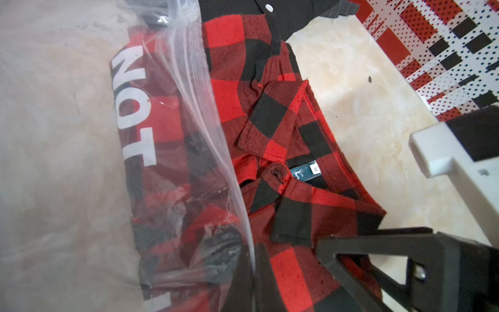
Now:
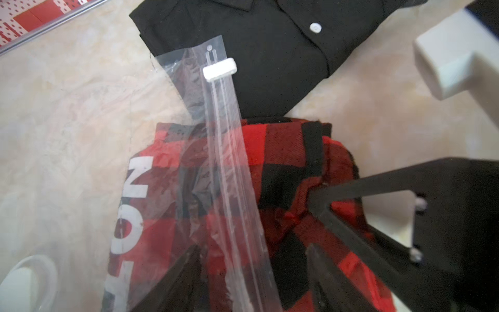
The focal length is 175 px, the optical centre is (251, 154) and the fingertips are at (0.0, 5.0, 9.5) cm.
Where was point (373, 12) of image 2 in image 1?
[306, 10]
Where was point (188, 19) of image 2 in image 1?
out of view
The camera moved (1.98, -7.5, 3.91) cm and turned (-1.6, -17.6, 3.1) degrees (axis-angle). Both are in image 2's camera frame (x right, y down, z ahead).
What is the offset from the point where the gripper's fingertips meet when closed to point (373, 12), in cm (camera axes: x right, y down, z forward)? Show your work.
Same point in image 1: (306, 10)
Lens distortion: small, but non-square pixels can throw off triangulation
Estimated depth ≈ 17.0 cm
Right of the camera ≈ 11.9 cm
Down from the camera ≈ -13.0 cm
Offset = (right, down, depth) - fingertips = (11.9, -13.0, 17.0) - (0.0, 5.0, 9.5) = (11.9, -18.0, 7.5) cm
Would the fingertips close on that exact spot? no
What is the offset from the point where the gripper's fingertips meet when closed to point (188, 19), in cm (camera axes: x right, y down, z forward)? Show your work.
Same point in image 1: out of view, so can't triangulate
Estimated depth ≈ 19.7 cm
Right of the camera ≈ -7.2 cm
Down from the camera ≈ -14.2 cm
Offset = (right, down, depth) - fingertips = (-7.2, -14.2, 19.7) - (0.0, 5.0, 9.5) = (-7.2, -19.2, 10.2) cm
Would the fingertips close on that exact spot? no
